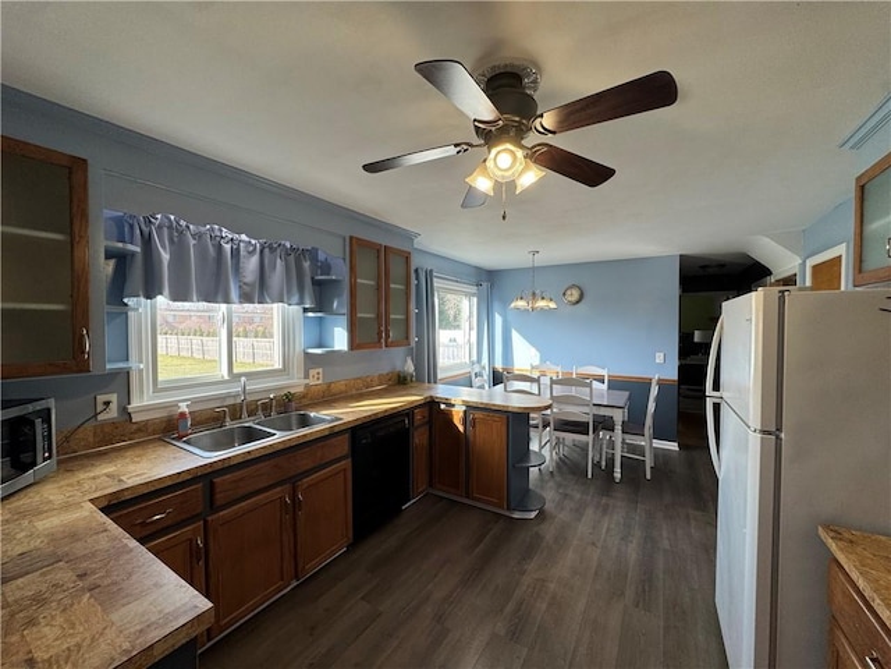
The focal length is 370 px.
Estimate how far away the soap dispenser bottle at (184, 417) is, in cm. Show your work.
Edge pixels: (182, 402), (184, 437)
Real span ≈ 18.8 cm
Span in the image = √((184 − 182)² + (437 − 402)²) = 35 px
Distance = focal length × real span ÷ span in the image = 370 × 18.8 ÷ 35 = 198.7 cm
